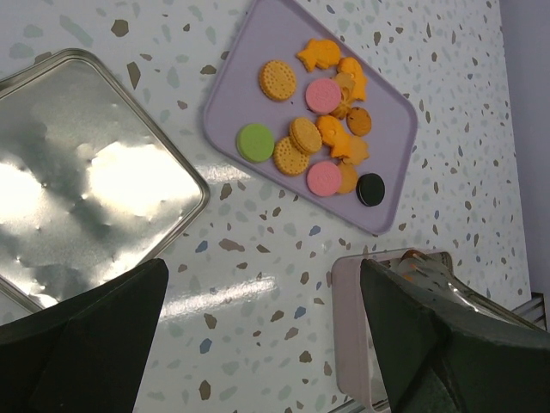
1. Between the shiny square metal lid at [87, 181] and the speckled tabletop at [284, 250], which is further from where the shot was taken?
the speckled tabletop
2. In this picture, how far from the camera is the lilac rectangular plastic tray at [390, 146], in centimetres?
50.3 cm
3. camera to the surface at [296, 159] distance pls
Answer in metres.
0.401 m
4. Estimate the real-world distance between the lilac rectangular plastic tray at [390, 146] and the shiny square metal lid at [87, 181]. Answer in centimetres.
40.2 cm
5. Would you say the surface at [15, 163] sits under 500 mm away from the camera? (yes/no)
yes
